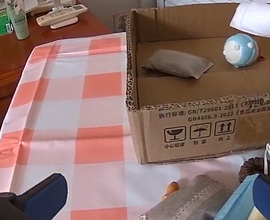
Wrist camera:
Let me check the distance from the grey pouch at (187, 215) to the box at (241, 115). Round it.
10 cm

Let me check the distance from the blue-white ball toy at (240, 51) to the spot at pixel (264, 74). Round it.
5 cm

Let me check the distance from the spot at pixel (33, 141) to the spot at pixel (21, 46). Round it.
40 cm

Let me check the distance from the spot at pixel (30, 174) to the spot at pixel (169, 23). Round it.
31 cm

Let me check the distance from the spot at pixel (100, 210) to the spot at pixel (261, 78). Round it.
26 cm

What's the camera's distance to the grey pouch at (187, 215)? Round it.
22 cm

